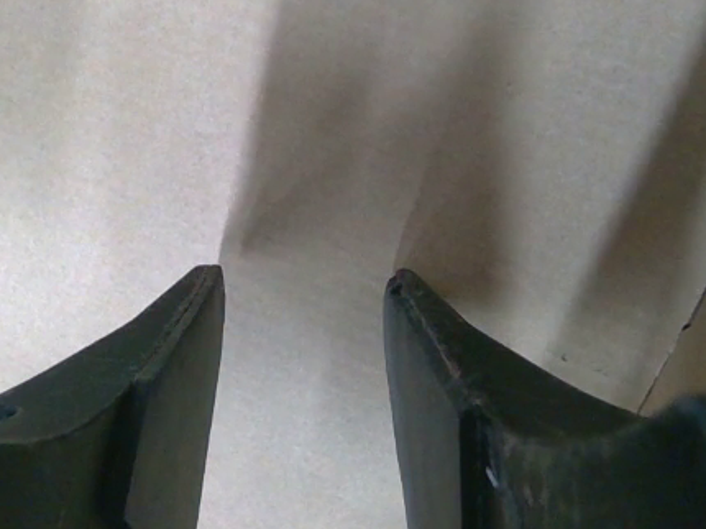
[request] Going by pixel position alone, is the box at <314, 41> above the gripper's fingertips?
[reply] yes
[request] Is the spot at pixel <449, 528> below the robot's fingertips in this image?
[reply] yes
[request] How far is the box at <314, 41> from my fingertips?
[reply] approximately 0.050 m
